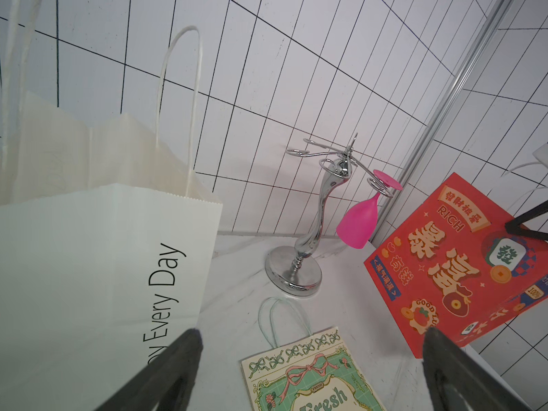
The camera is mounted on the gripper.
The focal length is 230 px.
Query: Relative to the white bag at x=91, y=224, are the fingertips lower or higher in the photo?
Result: Lower
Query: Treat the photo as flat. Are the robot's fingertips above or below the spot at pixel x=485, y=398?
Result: Above
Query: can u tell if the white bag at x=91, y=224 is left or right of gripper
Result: Left
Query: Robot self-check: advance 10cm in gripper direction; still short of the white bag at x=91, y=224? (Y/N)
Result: N
